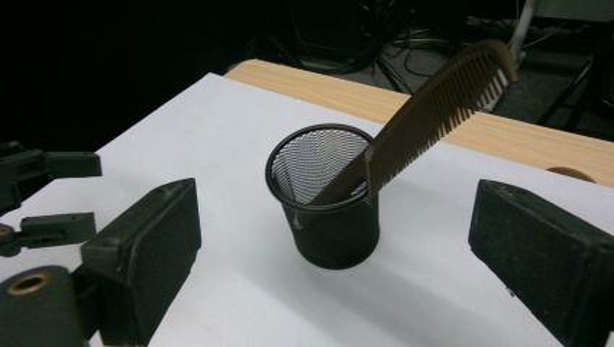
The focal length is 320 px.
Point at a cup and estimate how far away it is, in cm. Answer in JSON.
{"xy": [335, 227], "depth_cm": 23.3}
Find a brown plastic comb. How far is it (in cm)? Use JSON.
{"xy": [477, 75], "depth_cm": 15.3}
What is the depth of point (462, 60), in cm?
16.7
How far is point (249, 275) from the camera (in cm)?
29.1
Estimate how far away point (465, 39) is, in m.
1.676
